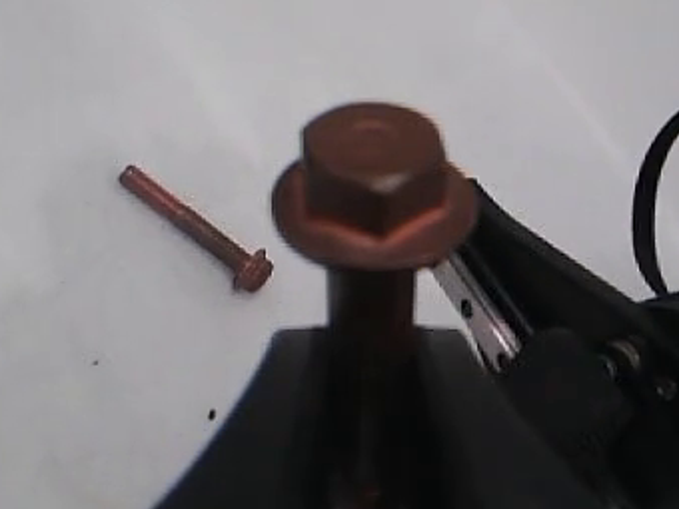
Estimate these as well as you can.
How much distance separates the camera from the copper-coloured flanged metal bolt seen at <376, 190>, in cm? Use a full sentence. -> The distance from the camera to the copper-coloured flanged metal bolt seen at <376, 190> is 9.0 centimeters.
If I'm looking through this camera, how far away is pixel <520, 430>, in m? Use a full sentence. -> The range from the camera to pixel <520, 430> is 0.093 meters.
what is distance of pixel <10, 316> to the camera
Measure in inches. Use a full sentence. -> The camera is separated from pixel <10, 316> by 13.2 inches.
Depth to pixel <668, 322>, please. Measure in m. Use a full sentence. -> From where the picture was taken, pixel <668, 322> is about 0.208 meters away.
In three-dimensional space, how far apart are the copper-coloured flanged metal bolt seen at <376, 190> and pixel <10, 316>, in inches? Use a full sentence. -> The actual distance between the copper-coloured flanged metal bolt seen at <376, 190> and pixel <10, 316> is close to 10.7 inches.
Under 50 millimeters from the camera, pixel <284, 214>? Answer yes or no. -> no
